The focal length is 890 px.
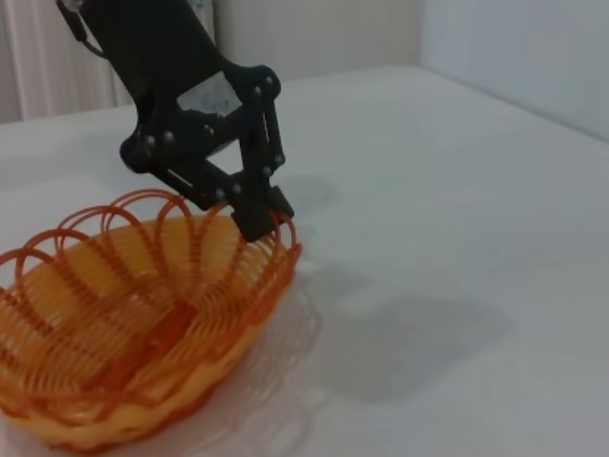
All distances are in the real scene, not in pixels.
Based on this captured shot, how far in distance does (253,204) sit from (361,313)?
0.091 m

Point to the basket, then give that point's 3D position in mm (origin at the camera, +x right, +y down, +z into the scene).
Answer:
(124, 312), at (-89, 42, 440)

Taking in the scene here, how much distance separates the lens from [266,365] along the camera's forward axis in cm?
41.9

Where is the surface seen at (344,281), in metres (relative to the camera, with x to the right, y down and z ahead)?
(0.022, 0.029, 0.489)

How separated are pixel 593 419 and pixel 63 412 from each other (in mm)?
214

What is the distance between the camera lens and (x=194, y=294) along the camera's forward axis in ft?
1.469

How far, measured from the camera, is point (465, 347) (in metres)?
0.427

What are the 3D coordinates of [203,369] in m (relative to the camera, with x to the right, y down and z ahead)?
(-0.041, 0.058, 0.366)

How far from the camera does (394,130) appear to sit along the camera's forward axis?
0.719 m

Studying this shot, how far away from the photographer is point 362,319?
45.3cm

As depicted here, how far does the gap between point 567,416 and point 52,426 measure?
20.9cm

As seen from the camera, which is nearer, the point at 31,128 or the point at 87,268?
the point at 87,268

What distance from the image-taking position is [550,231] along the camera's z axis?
1.770 ft

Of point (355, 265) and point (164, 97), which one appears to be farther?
point (355, 265)

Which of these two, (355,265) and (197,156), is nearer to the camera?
(197,156)

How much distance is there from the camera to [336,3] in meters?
1.516

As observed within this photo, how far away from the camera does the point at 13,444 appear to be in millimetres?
371

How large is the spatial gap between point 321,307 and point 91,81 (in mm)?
1730
